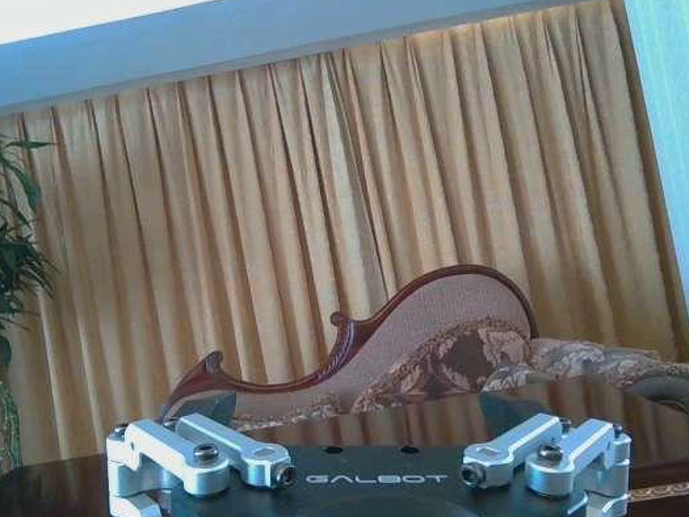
Relative to the camera, the surface at (471,341) sits at a depth of 6.2 feet.
The range from the camera to the surface at (117,315) is 9.1 feet.
Looking through the camera, the surface at (282,253) is about 9.0 feet away.
The surface at (282,253) and the surface at (471,341) sit about 4.0 feet from each other.
